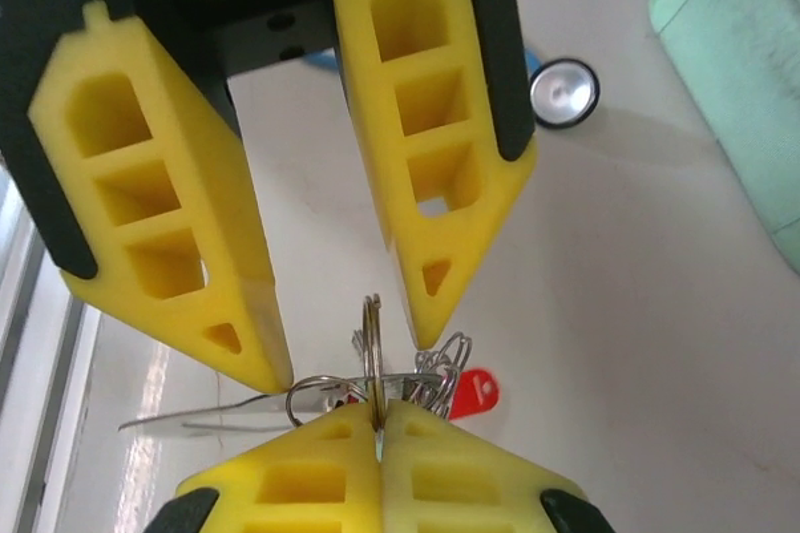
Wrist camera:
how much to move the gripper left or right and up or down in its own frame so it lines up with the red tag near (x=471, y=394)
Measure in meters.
The gripper should go 0.049 m to the right and 0.120 m down.

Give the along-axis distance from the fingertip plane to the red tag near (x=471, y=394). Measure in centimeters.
Roughly 14.0 cm ahead of the tips.

